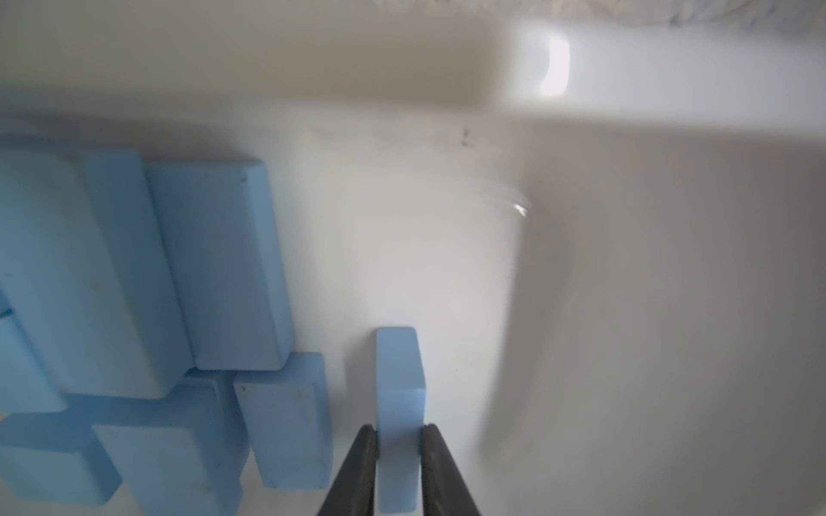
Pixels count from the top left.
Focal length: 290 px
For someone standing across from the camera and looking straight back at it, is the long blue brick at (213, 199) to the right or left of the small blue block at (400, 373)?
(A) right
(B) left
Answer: A
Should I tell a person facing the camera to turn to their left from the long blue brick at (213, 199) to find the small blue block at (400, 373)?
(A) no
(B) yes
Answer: B
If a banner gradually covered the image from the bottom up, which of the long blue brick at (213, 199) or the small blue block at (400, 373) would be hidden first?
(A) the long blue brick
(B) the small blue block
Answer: B
